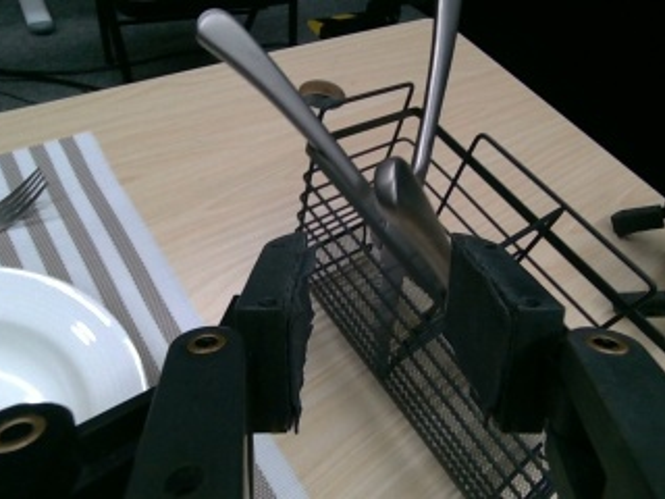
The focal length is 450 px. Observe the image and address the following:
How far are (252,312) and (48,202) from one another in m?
0.336

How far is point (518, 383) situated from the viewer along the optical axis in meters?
0.077

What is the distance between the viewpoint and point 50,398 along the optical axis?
25.5 cm

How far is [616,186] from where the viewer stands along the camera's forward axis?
45.7 cm

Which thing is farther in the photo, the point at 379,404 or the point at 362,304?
the point at 362,304

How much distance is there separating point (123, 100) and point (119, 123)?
31 millimetres

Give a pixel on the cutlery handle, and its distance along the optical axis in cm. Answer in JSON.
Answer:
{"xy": [291, 98], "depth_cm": 21.2}

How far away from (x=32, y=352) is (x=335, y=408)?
180mm

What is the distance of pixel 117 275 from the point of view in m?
0.315

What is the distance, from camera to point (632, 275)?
390mm

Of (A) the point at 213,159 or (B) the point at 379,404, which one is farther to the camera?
(A) the point at 213,159

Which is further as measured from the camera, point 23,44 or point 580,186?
point 23,44

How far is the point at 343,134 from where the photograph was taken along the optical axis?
0.241m

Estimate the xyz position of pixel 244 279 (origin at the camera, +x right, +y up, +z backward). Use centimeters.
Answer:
(-6.4, -2.2, -32.9)

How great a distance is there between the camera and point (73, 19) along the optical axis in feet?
4.983

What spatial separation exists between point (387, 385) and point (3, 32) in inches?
68.40

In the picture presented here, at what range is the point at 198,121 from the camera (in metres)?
0.417

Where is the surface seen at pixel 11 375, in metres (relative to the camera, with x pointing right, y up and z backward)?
(-0.183, -0.072, -0.259)
